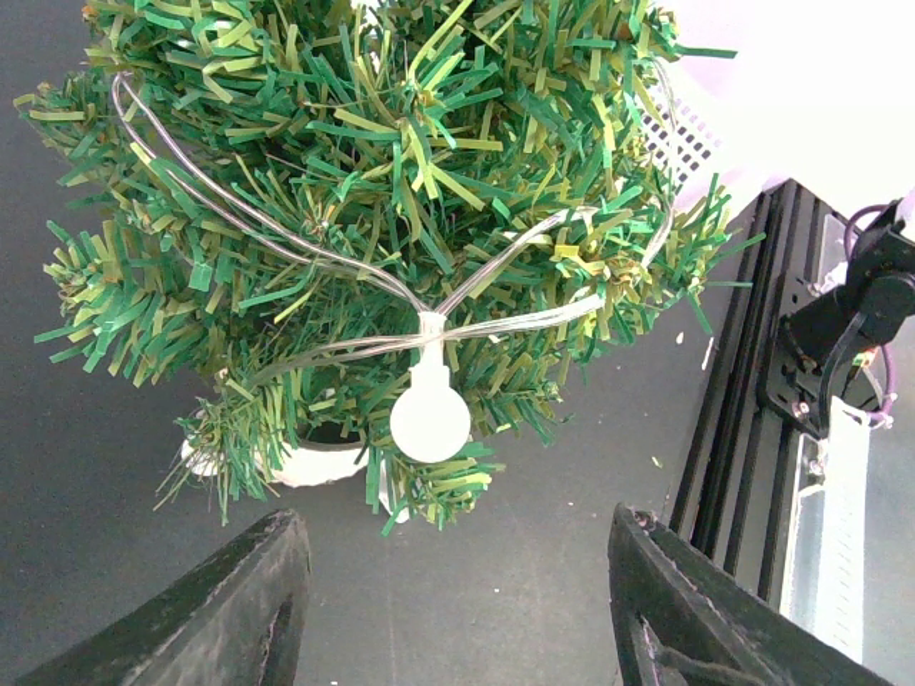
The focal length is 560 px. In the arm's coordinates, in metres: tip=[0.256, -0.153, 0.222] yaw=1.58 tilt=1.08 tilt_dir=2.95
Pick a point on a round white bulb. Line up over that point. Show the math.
Round white bulb: at (431, 418)
Spot straight below the gripper: (299, 656)
Error right in the image ≈ -0.007 m, after correcting for the viewing angle (in raw pixels, the point is right of the landing spot)
Error up in the image ≈ 0.023 m
Image right, in the arm's axes = (cos(yaw), sin(yaw)) = (cos(1.58), sin(1.58)) = (-0.009, 1.000)
Image up, in the arm's axes = (-sin(yaw), cos(yaw)) = (-1.000, -0.009)
Move = error right · image right + error up · image up = -0.007 · (-0.009, 1.000) + 0.023 · (-1.000, -0.009) = (-0.023, -0.007) m
Goal = tip + move = (0.256, -0.153) + (-0.023, -0.007) = (0.233, -0.160) m
Distance to move = √((-0.023)² + (-0.007)²) = 0.024 m
Lined up already (within 0.02 m)? 0.024 ≥ 0.02, so no
